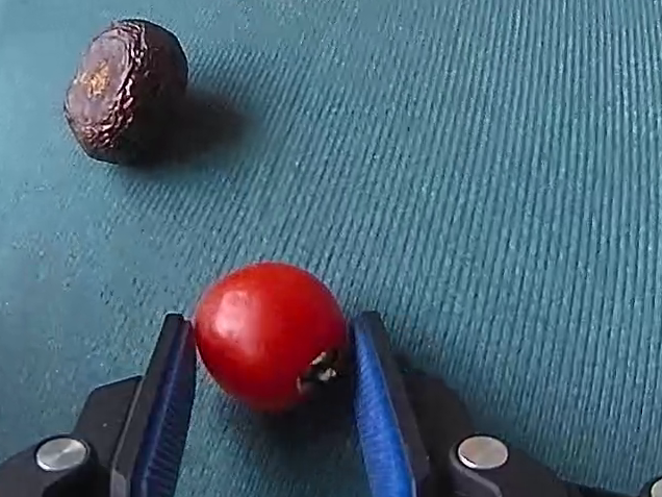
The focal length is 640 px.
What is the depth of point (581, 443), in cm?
10.2
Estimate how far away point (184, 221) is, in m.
0.160
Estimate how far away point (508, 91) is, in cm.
15.8
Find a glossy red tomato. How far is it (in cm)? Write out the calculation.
Pixel: (271, 336)
Edge pixels: (223, 275), (316, 390)
Size in the image = sqrt((316 - 223)^2 + (390 - 275)^2) = 148 px
Actual size ≈ 2.7 cm
Depth = focal length * actual size / size in the image = 640 * 2.7 / 148 = 11.7 cm
